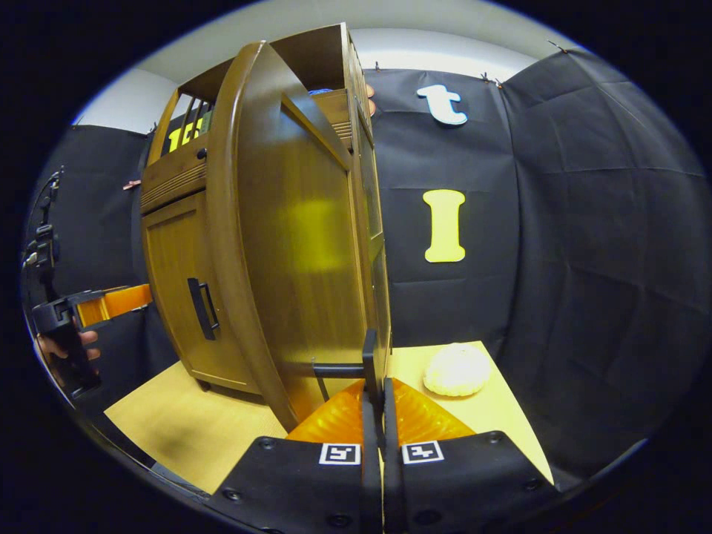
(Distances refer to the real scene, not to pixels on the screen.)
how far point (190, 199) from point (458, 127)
~16.6 inches.
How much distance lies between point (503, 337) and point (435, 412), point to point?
~17.0 inches.
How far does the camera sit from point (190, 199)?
~5.8 inches.
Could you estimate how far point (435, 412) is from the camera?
~3.2 inches.
